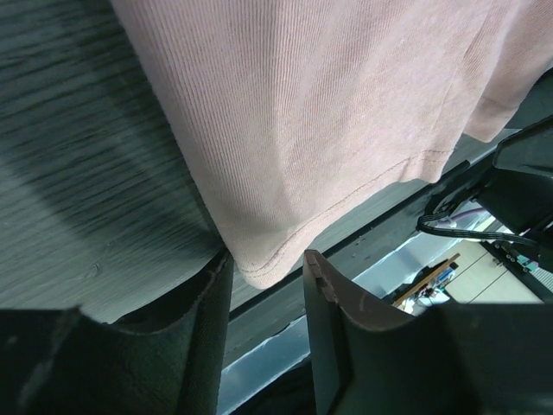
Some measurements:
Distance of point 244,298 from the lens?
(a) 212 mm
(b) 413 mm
(a)
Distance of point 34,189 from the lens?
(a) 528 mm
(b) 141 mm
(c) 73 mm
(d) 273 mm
(c)
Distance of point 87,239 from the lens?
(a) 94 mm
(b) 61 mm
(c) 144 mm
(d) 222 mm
(a)
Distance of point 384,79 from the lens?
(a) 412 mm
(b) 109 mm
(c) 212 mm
(b)
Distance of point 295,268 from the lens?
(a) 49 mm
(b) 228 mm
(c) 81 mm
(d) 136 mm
(b)
